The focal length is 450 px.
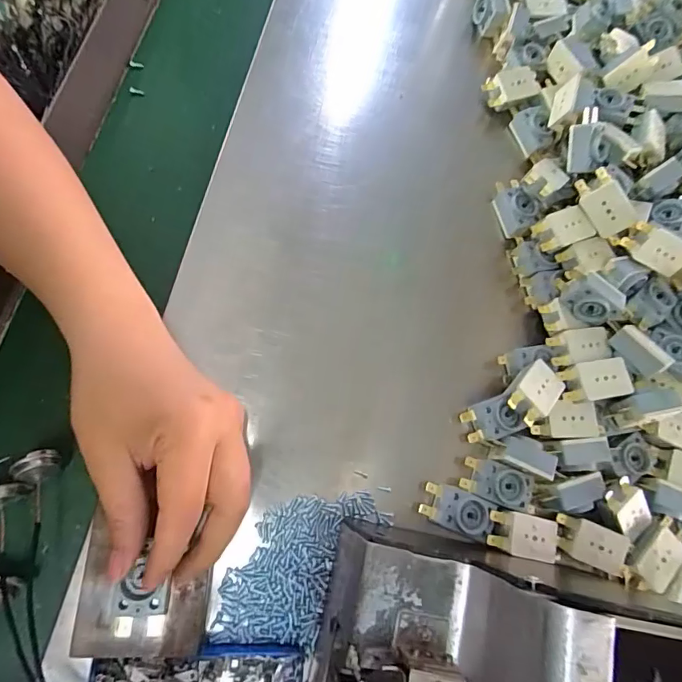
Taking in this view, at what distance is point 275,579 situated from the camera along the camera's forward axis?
0.274 metres

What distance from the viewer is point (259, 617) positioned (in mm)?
268

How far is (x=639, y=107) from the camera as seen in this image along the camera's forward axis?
15.22 inches

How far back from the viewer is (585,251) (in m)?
0.339

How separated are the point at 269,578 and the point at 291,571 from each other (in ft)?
0.044

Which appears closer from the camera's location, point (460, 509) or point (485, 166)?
point (460, 509)

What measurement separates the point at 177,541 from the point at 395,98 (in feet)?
1.227

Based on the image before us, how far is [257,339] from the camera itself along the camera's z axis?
17.88 inches

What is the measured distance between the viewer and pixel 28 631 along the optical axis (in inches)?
9.67

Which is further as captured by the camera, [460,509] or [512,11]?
[512,11]

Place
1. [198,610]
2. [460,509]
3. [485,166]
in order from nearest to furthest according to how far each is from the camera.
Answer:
[198,610] → [460,509] → [485,166]

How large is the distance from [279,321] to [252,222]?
0.325 feet

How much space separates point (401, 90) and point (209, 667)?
446mm

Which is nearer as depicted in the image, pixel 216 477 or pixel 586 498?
pixel 216 477

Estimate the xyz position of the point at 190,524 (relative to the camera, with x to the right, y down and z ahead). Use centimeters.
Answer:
(-7.1, 8.6, 21.0)

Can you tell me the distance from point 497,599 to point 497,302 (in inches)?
9.74

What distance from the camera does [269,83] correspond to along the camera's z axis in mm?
383

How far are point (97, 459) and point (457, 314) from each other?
1.016 feet

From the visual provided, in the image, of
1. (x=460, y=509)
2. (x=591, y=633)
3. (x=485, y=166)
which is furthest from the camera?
(x=485, y=166)

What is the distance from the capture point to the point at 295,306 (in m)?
0.444

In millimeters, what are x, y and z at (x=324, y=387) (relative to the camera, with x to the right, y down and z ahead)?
(-17, 48, 459)

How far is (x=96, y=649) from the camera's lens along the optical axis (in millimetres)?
231

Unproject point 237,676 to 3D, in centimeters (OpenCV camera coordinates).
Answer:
(-5.9, 19.1, 25.4)
